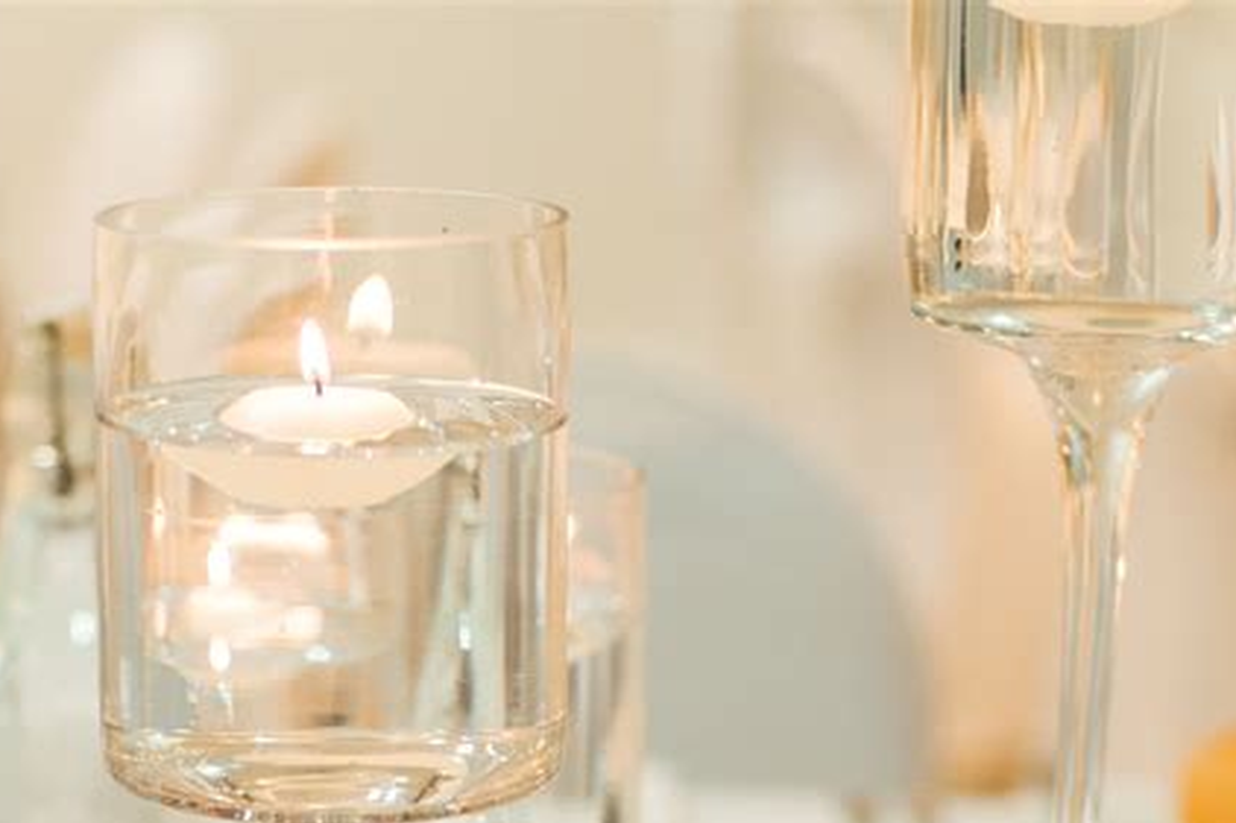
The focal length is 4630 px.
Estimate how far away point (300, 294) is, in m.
0.898
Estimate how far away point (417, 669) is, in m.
0.898
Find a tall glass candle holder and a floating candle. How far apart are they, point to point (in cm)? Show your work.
Tall glass candle holder: pixel (329, 745), depth ≈ 89.4 cm
Floating candle: pixel (314, 440), depth ≈ 88.6 cm
Gap in the image plane ≈ 5.8 cm
Depth gap = 89.4 - 88.6 = 0.8 cm
Straight-line distance = √(gap in the image plane² + depth gap²) = √(5.8² + 0.8²) = 5.9 cm
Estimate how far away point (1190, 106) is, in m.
0.996
